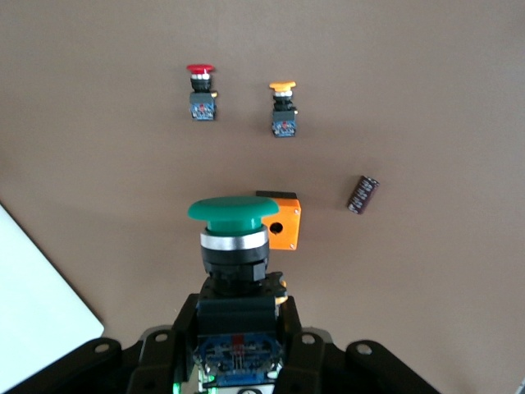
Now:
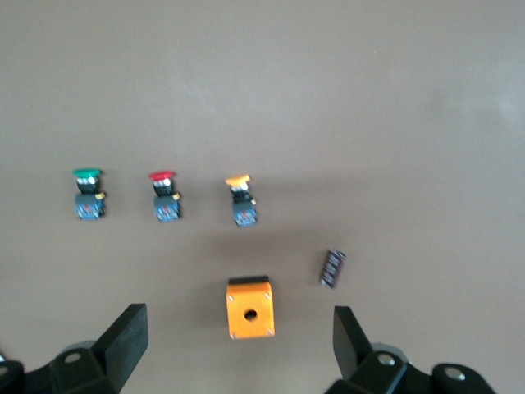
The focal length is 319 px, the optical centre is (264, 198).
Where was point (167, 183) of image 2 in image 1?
[206, 78]
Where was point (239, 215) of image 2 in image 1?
[279, 125]
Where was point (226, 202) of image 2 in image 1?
[267, 108]
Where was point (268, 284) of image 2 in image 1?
[297, 201]
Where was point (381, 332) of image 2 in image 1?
[395, 264]
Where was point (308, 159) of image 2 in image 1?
[363, 73]
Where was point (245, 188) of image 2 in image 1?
[289, 95]
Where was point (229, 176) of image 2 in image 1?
[274, 79]
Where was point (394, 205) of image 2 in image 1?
[442, 138]
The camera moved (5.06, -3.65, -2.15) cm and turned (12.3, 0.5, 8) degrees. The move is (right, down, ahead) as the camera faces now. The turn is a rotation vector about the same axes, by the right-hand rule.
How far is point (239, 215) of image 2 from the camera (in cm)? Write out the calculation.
Same point in image 1: (279, 125)
Lens distortion: small
Without the rotation = (279, 125) rotated by (-12.3, -0.5, -8) degrees = (271, 193)
Shift in x = 271 - 239 = 32 px
Pixels from centre = 271 - 264 = 7 px
Depth = (focal length * move right - pixels from centre * move ahead) / shift = (319 * 5.06 - 7 * (-2.15)) / 32 = (1614.14 - (-15.05)) / 32 = 1629.19 / 32 = 50.9 cm
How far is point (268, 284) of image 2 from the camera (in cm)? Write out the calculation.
Same point in image 1: (297, 201)
Lens distortion: small
Without the rotation = (297, 201) rotated by (-12.3, -0.5, -8) degrees = (300, 266)
Shift in x = 300 - 268 = 32 px
Pixels from centre = 300 - 264 = 36 px
Depth = (focal length * move right - pixels from centre * move ahead) / shift = (319 * 5.06 - 36 * (-2.15)) / 32 = (1614.14 - (-77.4)) / 32 = 1691.54 / 32 = 52.9 cm
